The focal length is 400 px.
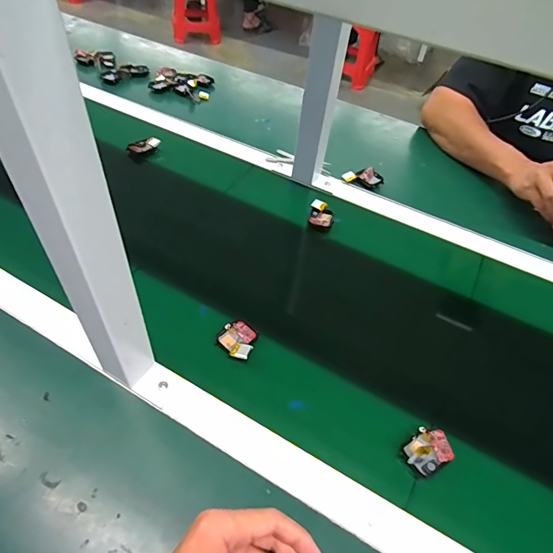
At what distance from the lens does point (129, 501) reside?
1.153ft

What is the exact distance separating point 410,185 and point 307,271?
307 mm

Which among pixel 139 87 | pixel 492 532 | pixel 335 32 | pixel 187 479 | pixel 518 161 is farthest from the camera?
pixel 139 87

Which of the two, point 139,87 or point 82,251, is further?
point 139,87

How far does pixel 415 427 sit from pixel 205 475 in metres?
0.217

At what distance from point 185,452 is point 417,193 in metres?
0.560

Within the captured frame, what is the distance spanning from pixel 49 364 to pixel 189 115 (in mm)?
619

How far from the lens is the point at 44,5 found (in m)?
0.186

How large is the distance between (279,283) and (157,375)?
0.531 metres

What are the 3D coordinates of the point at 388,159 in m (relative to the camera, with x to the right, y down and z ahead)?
(0.212, -0.222, 0.770)

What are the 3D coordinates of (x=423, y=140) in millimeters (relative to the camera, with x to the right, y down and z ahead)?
(303, -280, 840)

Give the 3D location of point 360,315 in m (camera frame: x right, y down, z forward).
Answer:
(0.199, 0.092, 0.952)

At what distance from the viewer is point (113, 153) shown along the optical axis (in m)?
0.698

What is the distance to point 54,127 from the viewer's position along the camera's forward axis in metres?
0.215

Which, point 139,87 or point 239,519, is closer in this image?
point 239,519

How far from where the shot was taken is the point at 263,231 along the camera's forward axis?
86.2 cm

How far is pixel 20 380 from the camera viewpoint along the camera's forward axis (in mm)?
415

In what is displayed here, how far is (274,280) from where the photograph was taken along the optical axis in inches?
36.63

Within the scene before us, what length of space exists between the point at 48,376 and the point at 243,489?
234mm

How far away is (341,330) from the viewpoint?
95.8cm

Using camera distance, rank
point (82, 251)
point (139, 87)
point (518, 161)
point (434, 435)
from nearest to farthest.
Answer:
point (82, 251)
point (434, 435)
point (518, 161)
point (139, 87)

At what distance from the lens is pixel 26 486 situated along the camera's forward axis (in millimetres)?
349
